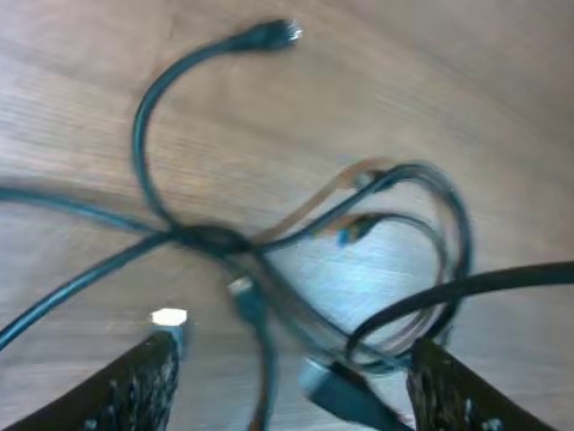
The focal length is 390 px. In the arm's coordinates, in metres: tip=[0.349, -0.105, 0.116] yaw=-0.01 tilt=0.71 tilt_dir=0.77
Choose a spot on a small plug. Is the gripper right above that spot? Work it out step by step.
Small plug: pixel (272, 35)
Where the gripper would land: (168, 283)
Offset right in the image ≈ 0.058 m
Offset up in the image ≈ 0.147 m
Image right, in the arm's axes = (cos(yaw), sin(yaw)) = (cos(-0.01), sin(-0.01)) = (1.000, -0.010)
Image up, in the arm's axes = (-sin(yaw), cos(yaw)) = (0.010, 1.000)
Move = offset right * image right + offset up * image up = 0.058 * (1.000, -0.010) + 0.147 * (0.010, 1.000) = (0.059, 0.146) m
Goal = tip + move = (0.349, -0.105) + (0.059, 0.146) = (0.408, 0.041) m
Length of the move = sqrt(0.059^2 + 0.146^2) = 0.157 m
Lined up (within 0.02 m)? 0.157 >= 0.02, so no
